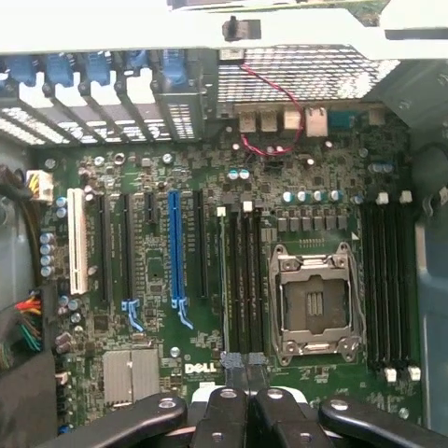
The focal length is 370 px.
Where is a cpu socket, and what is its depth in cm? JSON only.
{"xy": [315, 307], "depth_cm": 31.8}
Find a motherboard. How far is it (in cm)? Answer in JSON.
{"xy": [191, 256], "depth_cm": 31.8}
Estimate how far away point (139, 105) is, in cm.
23.1
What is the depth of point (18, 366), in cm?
24.2
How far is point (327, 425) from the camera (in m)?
0.09
